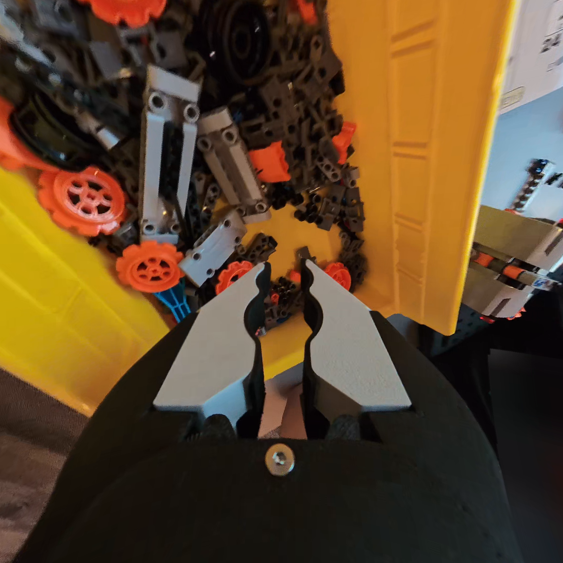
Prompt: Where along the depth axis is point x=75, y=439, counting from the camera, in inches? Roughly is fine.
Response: 46 in

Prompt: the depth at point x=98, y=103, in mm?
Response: 111 mm

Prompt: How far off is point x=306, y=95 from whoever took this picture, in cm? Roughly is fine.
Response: 15 cm

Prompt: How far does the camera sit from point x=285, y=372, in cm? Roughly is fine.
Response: 31 cm

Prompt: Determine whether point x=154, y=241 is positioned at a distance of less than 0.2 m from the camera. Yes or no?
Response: yes

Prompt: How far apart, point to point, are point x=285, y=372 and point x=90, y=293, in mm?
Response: 231 mm

